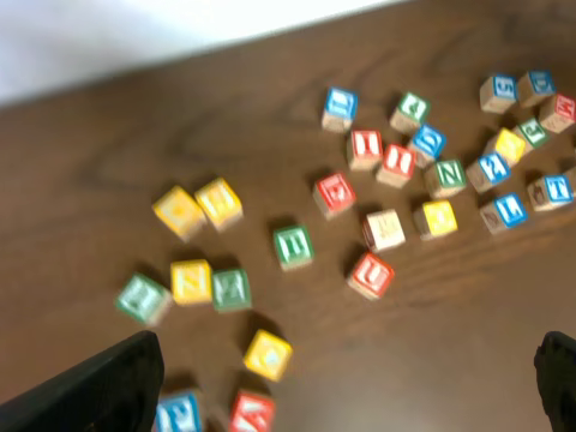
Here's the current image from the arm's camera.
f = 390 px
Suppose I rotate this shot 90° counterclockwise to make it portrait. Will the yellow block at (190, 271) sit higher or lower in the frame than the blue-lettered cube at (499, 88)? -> Lower
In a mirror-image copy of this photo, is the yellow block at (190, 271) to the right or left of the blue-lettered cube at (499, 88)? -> Right
